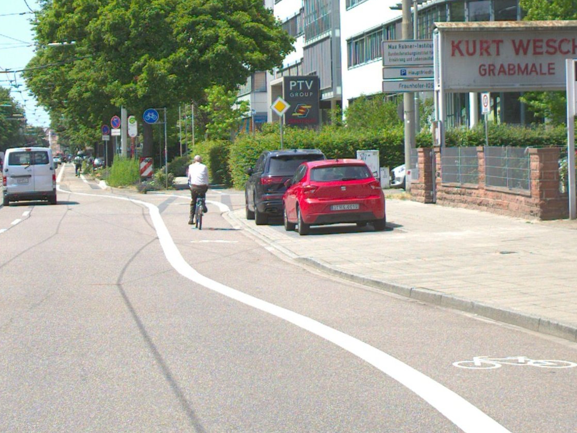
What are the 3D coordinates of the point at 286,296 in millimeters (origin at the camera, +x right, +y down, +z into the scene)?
(-17, 847, 18732)

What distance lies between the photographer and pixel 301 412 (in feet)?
33.6

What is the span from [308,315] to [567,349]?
3.34m

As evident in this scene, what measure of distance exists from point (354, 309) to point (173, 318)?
1883 millimetres

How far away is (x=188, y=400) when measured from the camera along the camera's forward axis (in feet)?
34.9

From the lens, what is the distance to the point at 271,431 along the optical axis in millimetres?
9698

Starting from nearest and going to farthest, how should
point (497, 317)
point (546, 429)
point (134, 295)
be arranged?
point (546, 429) < point (497, 317) < point (134, 295)

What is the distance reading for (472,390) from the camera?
36.8 feet

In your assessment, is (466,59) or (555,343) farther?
(466,59)

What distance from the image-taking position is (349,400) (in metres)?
10.7

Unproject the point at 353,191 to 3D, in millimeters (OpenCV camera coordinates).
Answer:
(1251, -480, 34226)

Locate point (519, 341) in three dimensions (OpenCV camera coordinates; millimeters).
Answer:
(1849, 993, 14250)

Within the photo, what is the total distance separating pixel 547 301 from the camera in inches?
672

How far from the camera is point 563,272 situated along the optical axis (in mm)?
19876

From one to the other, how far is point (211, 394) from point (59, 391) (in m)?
0.97

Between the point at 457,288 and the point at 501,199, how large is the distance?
19.1 m

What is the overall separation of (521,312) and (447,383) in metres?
5.00

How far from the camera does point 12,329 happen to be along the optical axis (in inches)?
597

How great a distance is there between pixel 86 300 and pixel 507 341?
5468mm

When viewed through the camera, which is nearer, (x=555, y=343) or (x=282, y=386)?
(x=282, y=386)

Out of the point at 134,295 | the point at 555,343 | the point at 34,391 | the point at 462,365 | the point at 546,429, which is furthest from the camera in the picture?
the point at 134,295

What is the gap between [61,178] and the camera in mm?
55011

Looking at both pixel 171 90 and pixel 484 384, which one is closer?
pixel 484 384
